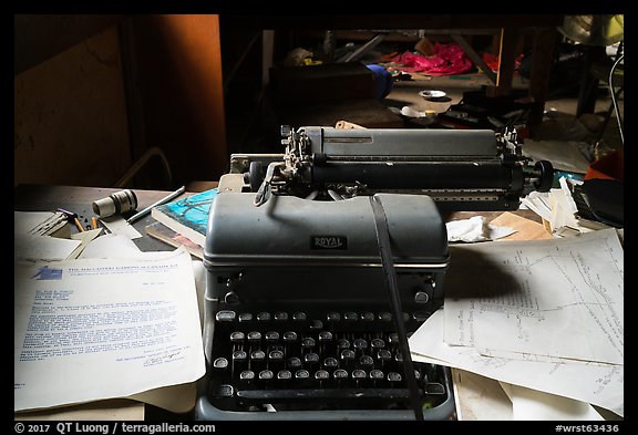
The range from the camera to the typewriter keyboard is 112.6 centimetres.
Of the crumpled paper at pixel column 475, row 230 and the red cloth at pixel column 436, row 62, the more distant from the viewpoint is the red cloth.
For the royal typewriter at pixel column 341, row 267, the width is 46.1 centimetres.
